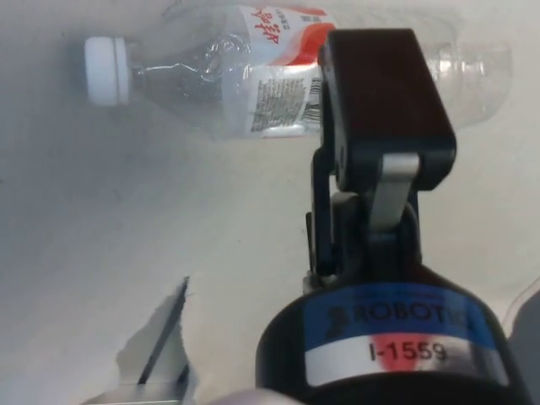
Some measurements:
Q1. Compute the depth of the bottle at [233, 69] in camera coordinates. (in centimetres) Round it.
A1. 24 cm.

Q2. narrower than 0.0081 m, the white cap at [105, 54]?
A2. No.

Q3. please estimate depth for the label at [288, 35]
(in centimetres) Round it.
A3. Depth: 24 cm.

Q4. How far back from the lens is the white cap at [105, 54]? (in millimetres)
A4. I'd say 236 mm.

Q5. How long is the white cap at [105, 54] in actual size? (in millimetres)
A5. around 31 mm

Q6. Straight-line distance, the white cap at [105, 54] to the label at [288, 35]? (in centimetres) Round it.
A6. Roughly 8 cm in a straight line.

